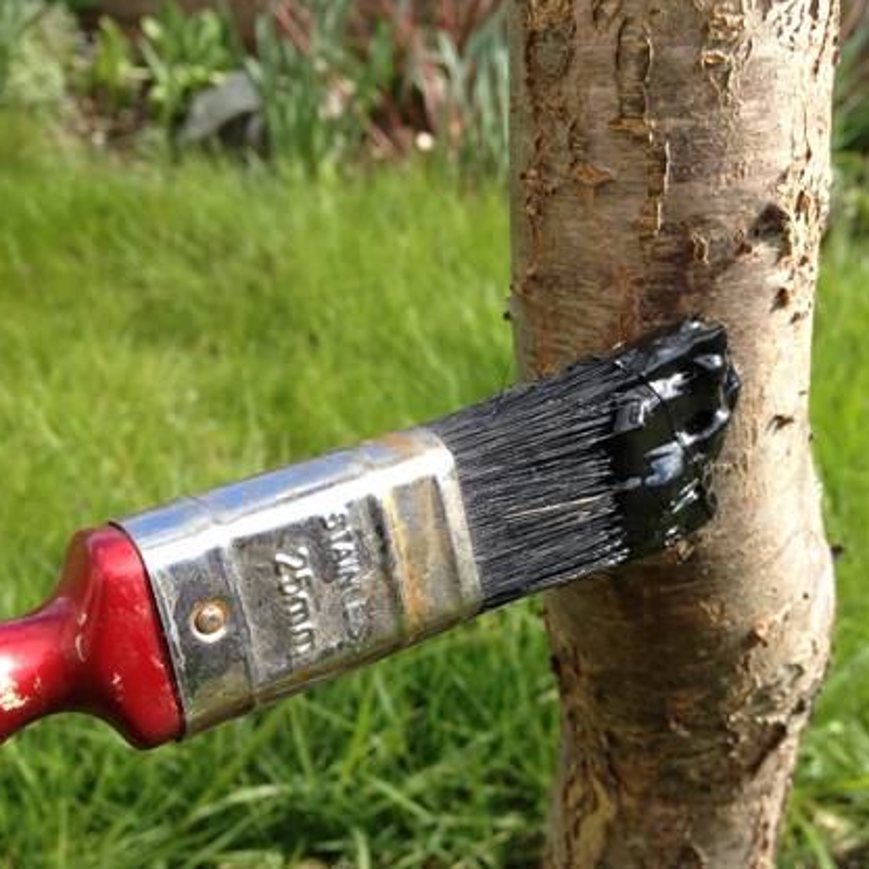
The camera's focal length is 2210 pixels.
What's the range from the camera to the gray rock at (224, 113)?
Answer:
about 101.9 inches
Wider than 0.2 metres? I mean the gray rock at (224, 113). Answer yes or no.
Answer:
no
